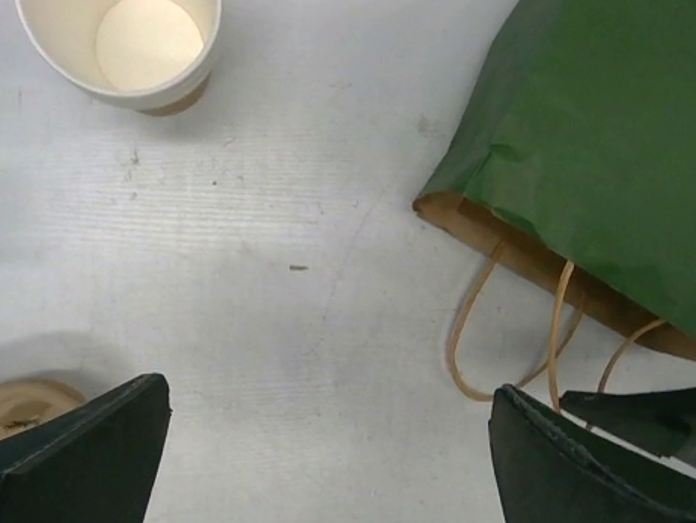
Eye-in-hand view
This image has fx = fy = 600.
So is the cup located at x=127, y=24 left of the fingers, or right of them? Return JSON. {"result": "left"}
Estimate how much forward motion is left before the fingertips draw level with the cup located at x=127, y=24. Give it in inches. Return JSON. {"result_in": 10.4}
